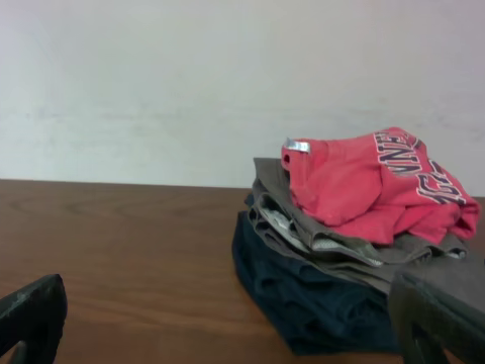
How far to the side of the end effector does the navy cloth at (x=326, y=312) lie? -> 9.5 centimetres right
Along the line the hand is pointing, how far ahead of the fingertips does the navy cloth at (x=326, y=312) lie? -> approx. 15.5 centimetres
